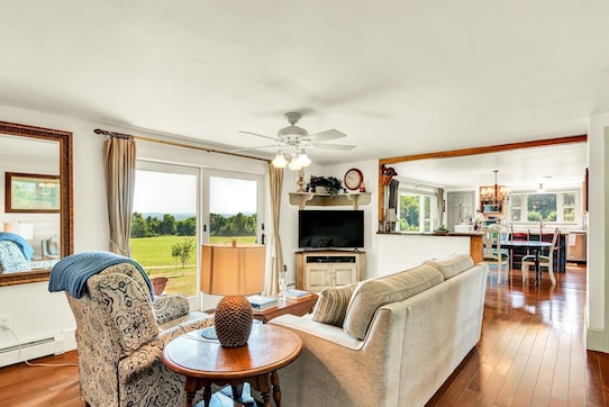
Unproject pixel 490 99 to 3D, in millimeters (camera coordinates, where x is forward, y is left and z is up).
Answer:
(2994, -1552, 864)

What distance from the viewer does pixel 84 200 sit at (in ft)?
11.7

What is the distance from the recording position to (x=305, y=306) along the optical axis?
131 inches

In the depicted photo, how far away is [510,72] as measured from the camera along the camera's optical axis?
2.45 meters

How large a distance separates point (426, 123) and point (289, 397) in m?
2.93

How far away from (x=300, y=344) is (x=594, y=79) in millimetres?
2746

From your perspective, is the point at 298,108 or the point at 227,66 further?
the point at 298,108

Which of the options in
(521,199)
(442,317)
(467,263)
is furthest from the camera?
(521,199)

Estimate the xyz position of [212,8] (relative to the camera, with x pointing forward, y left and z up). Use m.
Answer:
(1.70, 0.43, 0.92)

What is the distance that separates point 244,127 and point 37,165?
1991 millimetres

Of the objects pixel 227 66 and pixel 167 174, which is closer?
pixel 227 66

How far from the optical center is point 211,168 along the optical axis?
4798 millimetres

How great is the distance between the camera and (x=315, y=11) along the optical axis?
1.73m

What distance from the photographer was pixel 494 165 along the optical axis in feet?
22.1

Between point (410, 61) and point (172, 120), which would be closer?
point (410, 61)

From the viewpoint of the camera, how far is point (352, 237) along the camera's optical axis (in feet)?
19.5

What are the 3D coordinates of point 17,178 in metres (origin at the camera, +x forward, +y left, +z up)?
(3.20, 2.61, 0.23)

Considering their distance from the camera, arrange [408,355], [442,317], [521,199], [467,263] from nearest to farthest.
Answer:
[408,355] < [442,317] < [467,263] < [521,199]

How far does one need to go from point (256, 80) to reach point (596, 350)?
389 centimetres

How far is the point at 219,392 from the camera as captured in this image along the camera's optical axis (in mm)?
2493

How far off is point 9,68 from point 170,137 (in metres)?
1.99

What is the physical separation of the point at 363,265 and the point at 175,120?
3702mm

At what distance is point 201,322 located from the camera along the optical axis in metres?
2.22
